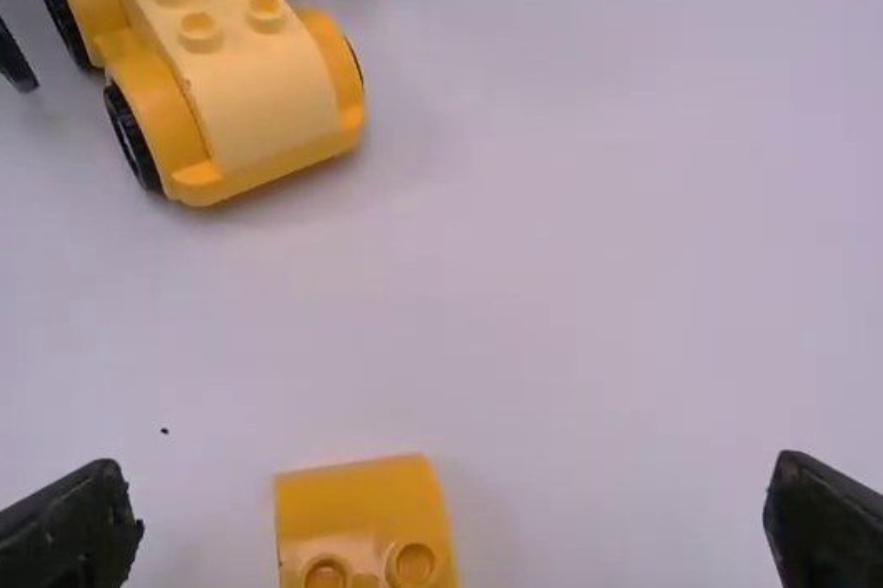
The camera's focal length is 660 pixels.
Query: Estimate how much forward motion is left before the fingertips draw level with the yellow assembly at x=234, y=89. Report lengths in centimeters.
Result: Roughly 8cm ahead of the tips.
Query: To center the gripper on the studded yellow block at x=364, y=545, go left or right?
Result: It's left for the studded yellow block at x=364, y=545.
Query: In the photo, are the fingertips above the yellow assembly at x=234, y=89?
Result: No.
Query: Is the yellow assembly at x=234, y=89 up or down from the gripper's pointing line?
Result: For pointing at the yellow assembly at x=234, y=89, the required vertical shift in gripper coordinates is up.
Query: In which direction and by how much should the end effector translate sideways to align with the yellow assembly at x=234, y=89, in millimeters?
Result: For the yellow assembly at x=234, y=89: 49mm to the left.
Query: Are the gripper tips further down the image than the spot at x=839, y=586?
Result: No.
